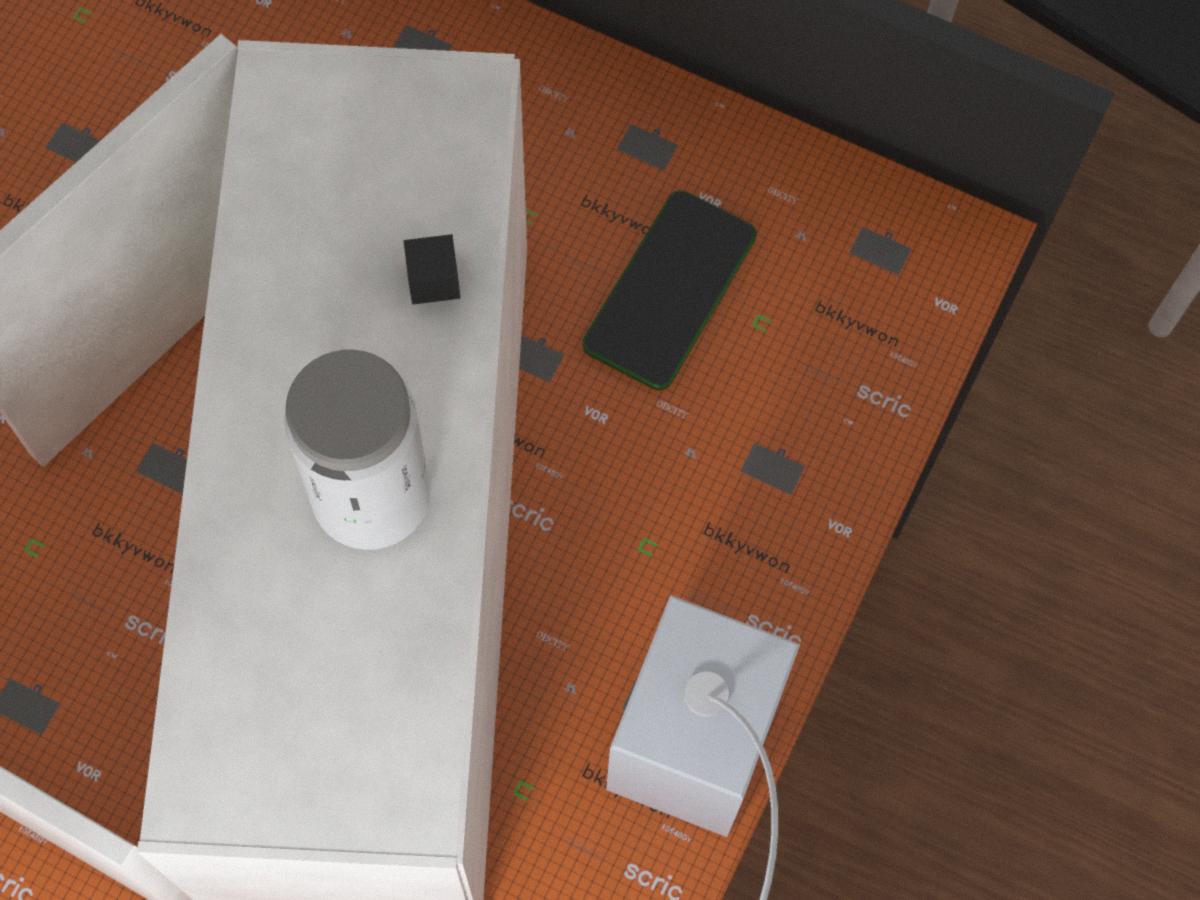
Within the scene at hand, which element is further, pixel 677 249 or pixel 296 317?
pixel 677 249

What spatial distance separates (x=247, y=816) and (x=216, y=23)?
29.29 inches

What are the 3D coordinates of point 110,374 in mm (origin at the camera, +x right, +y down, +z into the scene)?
(-354, -55, 1520)

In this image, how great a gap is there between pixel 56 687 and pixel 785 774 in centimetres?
103.4

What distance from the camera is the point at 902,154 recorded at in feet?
5.430

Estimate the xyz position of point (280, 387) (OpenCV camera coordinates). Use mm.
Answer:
(-192, -38, 1262)

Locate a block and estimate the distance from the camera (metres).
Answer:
(432,269), 1.257 metres

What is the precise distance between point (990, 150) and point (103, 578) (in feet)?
2.400

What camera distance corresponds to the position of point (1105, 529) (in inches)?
95.06

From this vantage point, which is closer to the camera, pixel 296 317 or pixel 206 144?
pixel 296 317

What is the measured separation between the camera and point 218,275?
1287 mm

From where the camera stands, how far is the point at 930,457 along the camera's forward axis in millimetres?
2156

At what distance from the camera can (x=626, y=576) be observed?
1.517 m

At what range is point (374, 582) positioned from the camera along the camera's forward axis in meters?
1.221

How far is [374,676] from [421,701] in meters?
0.031

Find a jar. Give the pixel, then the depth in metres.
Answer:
(358,448), 1.093 metres

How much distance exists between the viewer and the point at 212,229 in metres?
1.492

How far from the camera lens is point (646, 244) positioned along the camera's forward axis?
1599mm
